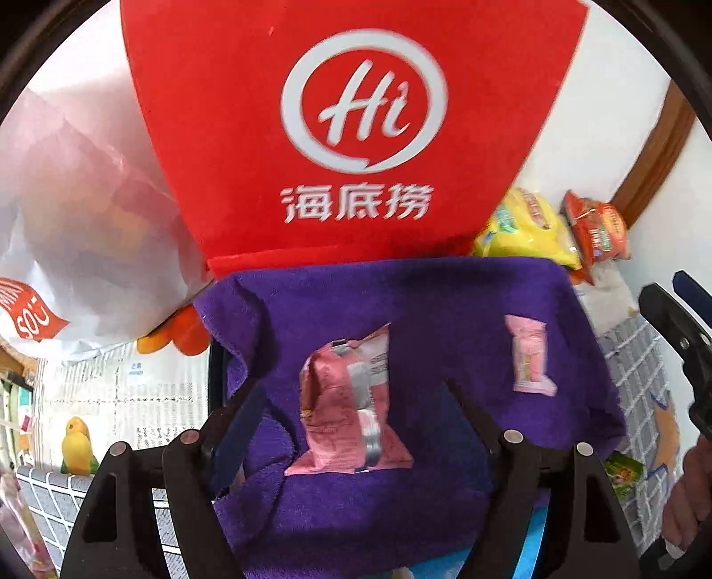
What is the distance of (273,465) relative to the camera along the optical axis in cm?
15.0

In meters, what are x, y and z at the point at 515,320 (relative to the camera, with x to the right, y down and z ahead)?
(0.145, 0.010, 0.210)

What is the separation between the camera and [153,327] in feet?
0.639

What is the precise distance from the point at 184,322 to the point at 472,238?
256 millimetres

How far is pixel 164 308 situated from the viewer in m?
0.192

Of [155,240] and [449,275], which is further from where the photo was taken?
[449,275]

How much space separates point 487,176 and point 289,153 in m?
0.126

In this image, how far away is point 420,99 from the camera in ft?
0.343

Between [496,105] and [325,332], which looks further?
[325,332]

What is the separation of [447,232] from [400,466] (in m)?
0.171

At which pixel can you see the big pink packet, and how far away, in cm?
[352,401], 13.7 cm

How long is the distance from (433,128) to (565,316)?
22.6 centimetres

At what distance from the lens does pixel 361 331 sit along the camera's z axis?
0.209 metres

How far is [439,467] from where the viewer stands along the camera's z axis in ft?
0.524

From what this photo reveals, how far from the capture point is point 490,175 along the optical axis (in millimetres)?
149

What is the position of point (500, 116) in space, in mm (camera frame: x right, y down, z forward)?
(85, -109, 109)

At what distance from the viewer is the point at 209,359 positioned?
160 millimetres

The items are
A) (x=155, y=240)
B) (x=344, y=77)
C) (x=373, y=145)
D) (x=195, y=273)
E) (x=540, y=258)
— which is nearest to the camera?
(x=344, y=77)
